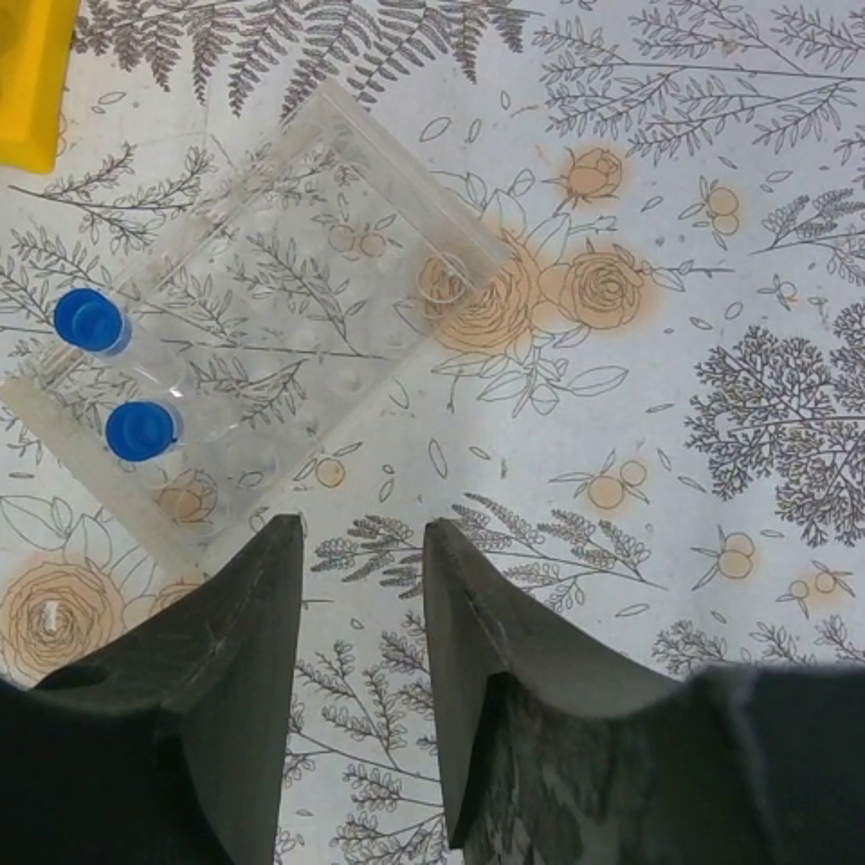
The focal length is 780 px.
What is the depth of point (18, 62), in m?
0.246
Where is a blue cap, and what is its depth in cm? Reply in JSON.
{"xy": [143, 424], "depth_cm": 16.5}
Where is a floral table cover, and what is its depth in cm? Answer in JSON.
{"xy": [759, 418], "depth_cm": 25.6}
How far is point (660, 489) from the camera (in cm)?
25.3
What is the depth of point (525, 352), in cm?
25.6
